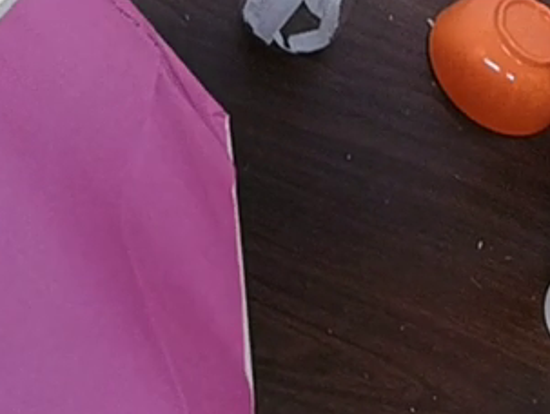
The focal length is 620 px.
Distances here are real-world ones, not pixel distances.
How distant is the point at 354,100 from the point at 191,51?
0.116m

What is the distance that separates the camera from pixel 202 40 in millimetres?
415

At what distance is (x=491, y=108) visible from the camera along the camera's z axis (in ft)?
1.363

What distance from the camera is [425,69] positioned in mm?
436

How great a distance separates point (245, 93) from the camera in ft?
1.337

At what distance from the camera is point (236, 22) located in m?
0.423

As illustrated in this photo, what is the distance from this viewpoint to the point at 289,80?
0.416 metres

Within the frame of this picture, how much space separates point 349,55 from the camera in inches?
16.89

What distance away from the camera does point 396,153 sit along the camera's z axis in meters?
0.412

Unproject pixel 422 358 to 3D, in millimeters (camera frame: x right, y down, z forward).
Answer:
(94, 94, 375)

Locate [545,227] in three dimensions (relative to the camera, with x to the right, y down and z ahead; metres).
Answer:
(0.195, 0.012, 0.415)

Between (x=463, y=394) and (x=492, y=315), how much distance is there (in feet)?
0.187

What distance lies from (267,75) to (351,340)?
0.184 m

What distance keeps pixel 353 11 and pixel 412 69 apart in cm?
6.2

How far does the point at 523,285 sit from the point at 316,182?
0.526 feet

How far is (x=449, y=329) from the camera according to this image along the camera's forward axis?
1.257 feet

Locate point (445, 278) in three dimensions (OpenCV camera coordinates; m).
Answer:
(0.112, 0.046, 0.392)
